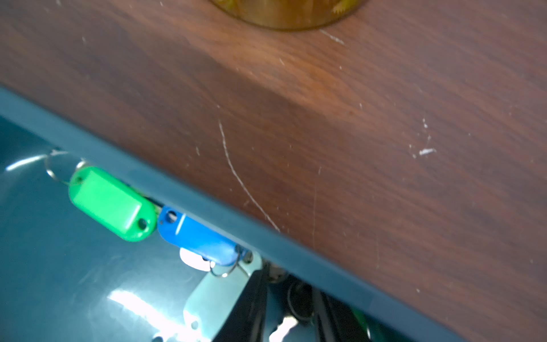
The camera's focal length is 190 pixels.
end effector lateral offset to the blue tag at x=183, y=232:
53 millimetres left
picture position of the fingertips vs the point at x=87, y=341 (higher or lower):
higher
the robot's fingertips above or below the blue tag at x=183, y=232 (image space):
below
